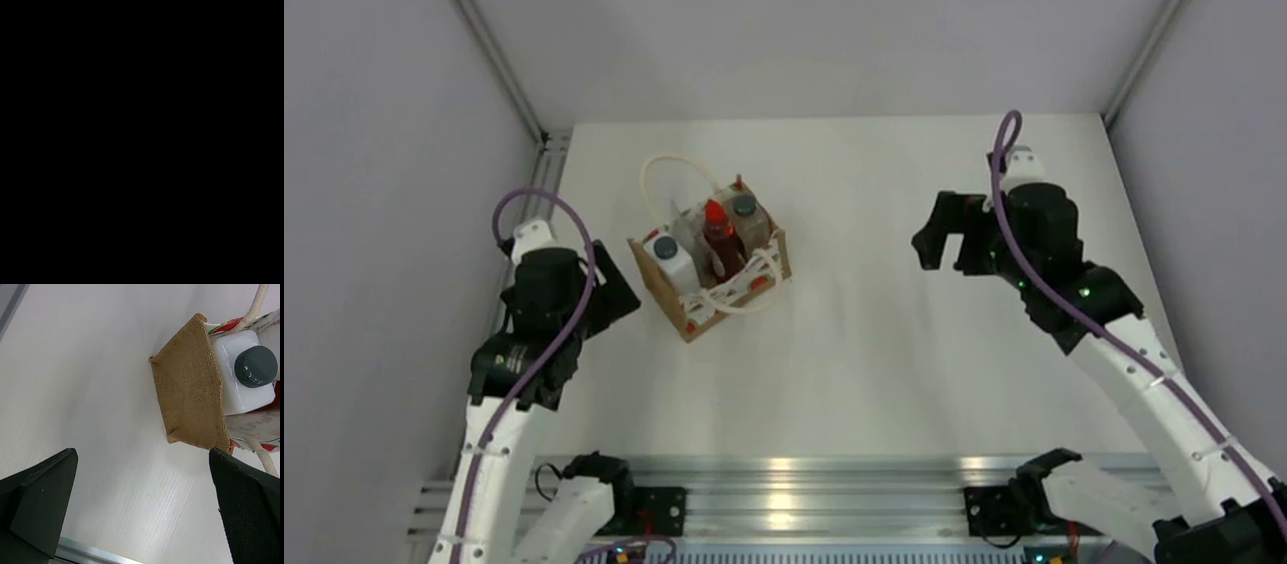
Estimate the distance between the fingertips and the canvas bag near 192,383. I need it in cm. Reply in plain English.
Around 14.8 cm, I'd say.
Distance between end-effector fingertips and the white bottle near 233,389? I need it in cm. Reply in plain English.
roughly 12.1 cm
